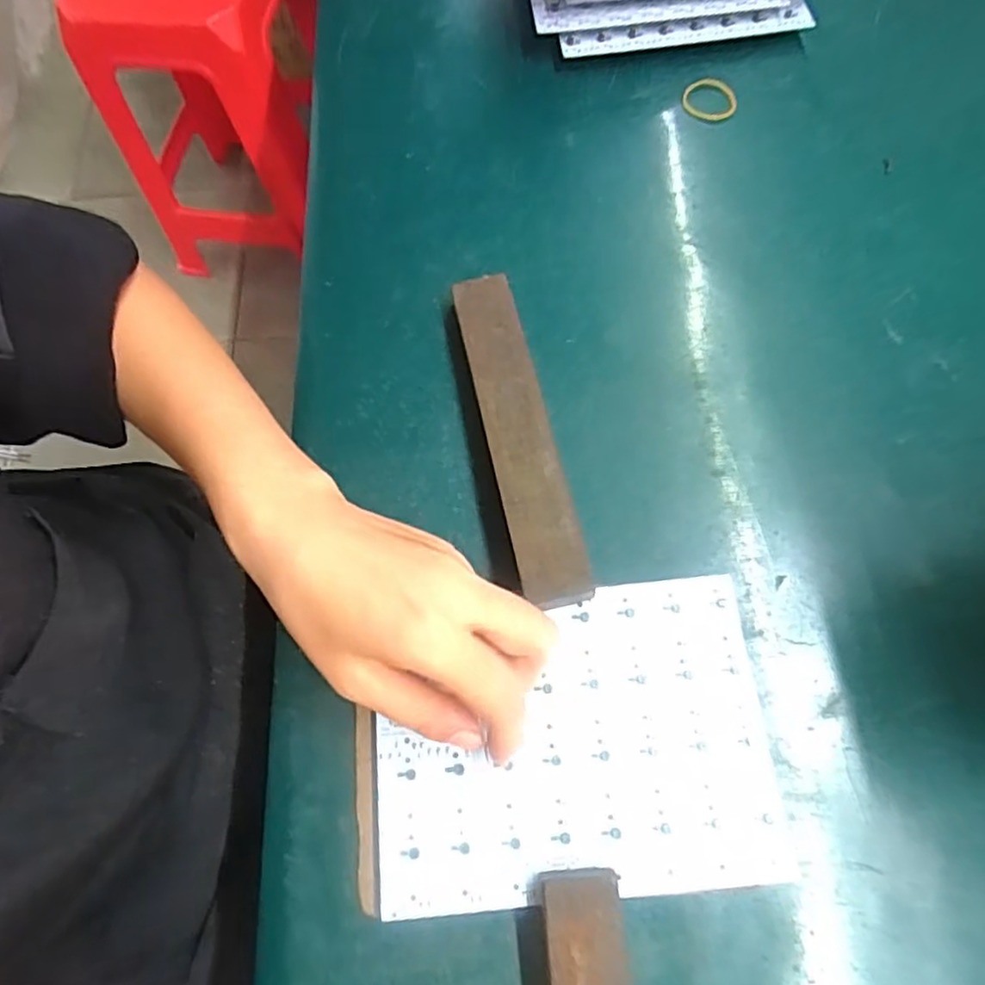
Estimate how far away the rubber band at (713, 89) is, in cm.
43.4
